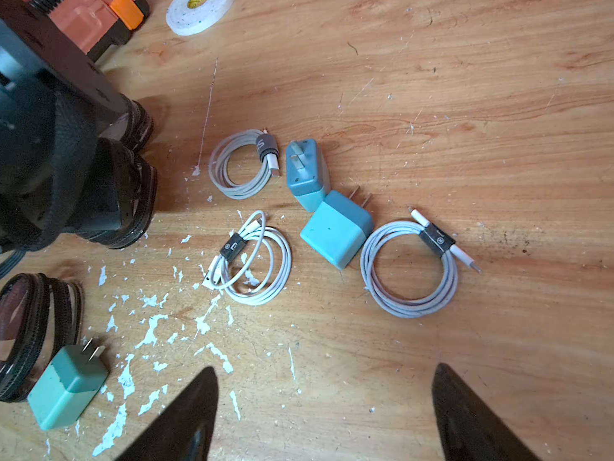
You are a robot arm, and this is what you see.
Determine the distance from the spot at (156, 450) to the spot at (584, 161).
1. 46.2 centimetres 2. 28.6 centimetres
2.
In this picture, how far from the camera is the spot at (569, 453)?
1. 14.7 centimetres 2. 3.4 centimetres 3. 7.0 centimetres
1.
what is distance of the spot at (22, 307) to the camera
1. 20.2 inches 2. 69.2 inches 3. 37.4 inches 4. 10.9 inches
4.
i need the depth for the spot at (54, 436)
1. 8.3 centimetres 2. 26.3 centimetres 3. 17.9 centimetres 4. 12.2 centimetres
2.
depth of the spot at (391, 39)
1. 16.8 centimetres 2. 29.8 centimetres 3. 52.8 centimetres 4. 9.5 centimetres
2.
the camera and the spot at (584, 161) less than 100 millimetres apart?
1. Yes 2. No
2.
